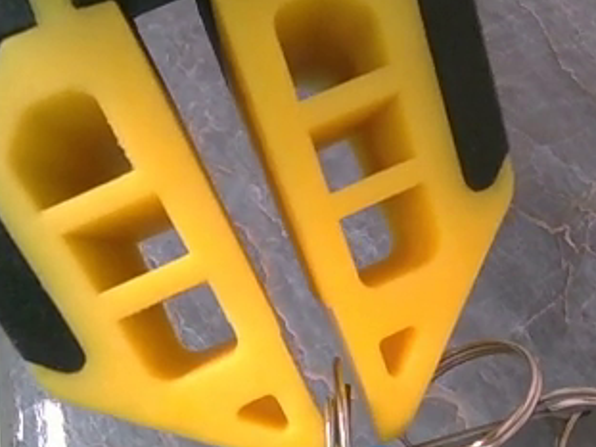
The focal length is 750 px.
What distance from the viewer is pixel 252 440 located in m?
0.091

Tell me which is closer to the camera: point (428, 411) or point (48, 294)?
point (48, 294)

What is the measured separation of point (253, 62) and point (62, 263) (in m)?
0.030

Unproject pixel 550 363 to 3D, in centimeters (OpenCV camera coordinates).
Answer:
(10.1, 5.6, 29.0)

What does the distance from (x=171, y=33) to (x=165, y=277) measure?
1.138 feet

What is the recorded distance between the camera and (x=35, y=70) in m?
0.077

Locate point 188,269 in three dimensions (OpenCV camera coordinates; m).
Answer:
(-0.012, 0.005, 0.085)

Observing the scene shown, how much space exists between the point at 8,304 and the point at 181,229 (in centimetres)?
2.0

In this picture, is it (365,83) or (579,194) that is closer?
(365,83)

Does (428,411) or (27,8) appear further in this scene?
(428,411)

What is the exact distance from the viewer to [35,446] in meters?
0.292

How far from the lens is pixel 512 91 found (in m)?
0.369

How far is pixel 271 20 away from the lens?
79 mm

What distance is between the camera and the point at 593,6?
396 mm

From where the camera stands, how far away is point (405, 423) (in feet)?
0.314

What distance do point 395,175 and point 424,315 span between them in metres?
0.018

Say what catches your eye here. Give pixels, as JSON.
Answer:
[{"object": "thin keyring", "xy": [334, 426]}]

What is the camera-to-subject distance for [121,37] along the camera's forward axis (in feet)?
0.255
